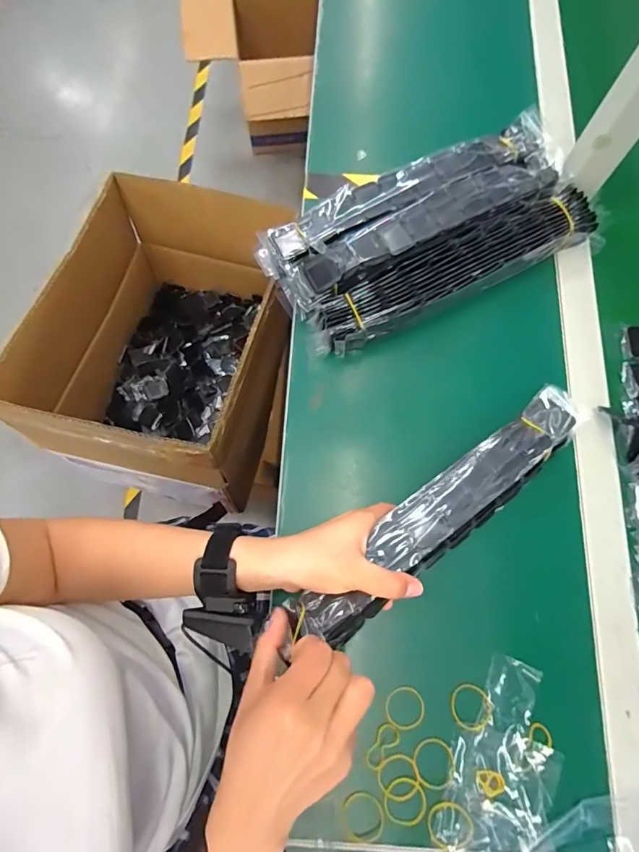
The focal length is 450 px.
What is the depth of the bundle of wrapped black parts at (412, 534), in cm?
38.7
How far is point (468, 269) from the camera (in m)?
0.465
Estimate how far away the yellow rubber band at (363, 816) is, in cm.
37.3
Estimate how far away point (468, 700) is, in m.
0.388
